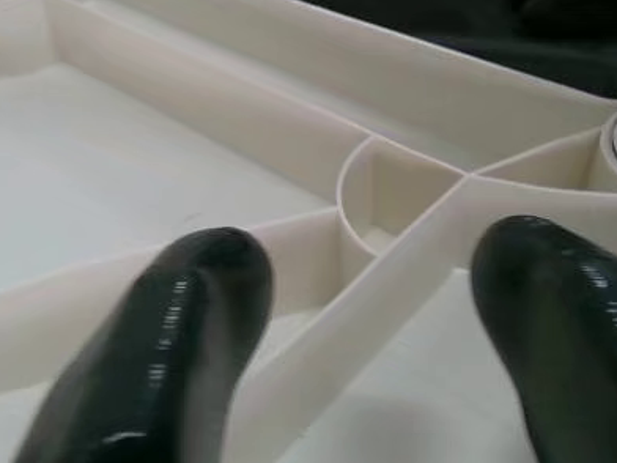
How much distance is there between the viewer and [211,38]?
286 millimetres

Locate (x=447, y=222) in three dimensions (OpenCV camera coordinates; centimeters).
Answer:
(3.4, -0.2, 15.3)

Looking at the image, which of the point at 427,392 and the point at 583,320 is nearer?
the point at 583,320

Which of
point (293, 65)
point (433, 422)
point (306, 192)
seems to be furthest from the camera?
point (293, 65)

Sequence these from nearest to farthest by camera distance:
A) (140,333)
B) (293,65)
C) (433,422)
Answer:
(140,333) → (433,422) → (293,65)

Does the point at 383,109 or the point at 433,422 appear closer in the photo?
the point at 433,422

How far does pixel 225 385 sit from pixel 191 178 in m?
0.138

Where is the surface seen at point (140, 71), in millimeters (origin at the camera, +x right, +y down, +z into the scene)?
(-64, -62, 242)

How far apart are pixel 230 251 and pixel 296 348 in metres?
0.043

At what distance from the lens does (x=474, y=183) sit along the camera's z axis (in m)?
0.148

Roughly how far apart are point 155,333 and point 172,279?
10 mm

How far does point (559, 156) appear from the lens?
169 millimetres

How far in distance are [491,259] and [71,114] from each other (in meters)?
0.202

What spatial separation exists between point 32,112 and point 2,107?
0.015 metres

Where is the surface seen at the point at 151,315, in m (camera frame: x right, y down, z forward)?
(-0.017, 0.009, 0.068)

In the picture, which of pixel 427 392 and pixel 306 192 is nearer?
pixel 427 392

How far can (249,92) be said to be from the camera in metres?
0.204

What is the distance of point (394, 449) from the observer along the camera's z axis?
13.1 cm

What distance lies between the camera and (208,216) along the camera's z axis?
7.75 inches

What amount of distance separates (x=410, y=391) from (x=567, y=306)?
73 millimetres

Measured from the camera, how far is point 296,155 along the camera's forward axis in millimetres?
199

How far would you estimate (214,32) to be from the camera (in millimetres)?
283

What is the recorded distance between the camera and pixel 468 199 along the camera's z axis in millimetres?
151
